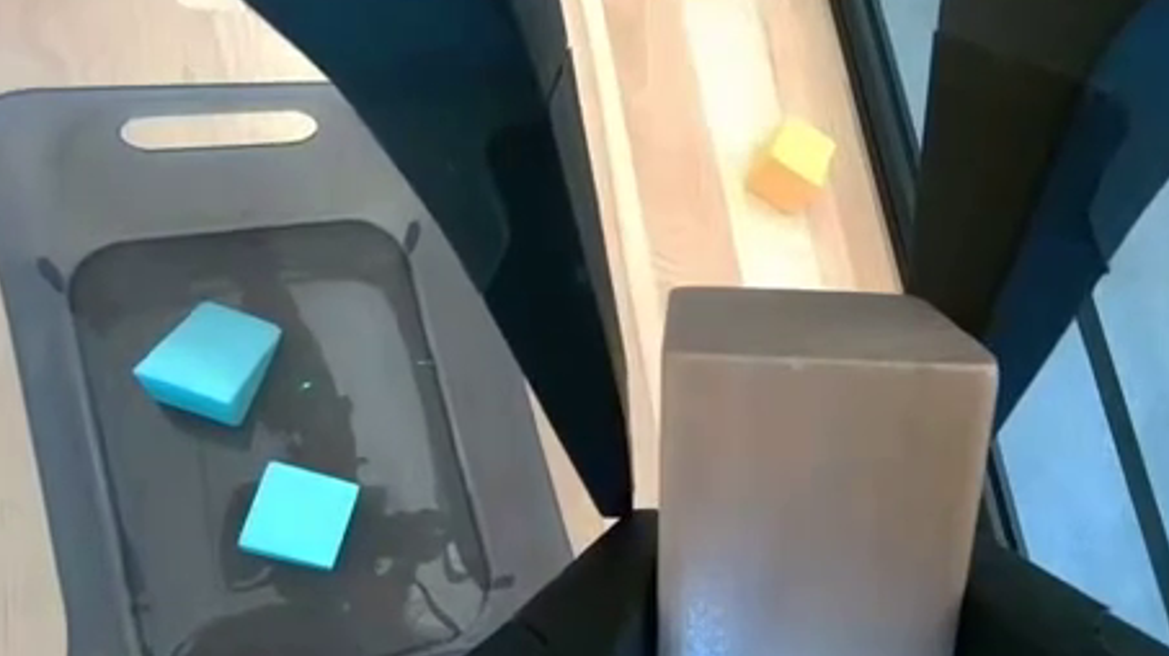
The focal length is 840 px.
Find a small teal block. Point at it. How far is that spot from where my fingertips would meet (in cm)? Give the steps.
Where the fingertips would meet: at (767, 563), depth ≈ 10.9 cm
Small teal block: at (292, 530), depth ≈ 27.9 cm
Forward = object depth − fingertip depth = 27.9 − 10.9 = 17.0 cm
Right of the fingertips ≈ -14.3 cm
Down from the fingertips ≈ 1.8 cm
Distance = √(forward² + right² + down²) = √(17.0² + (-14.3)² + 1.8²) = 22.3 cm
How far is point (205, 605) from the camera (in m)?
0.29
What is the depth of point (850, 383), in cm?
7.4
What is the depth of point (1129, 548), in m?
1.72
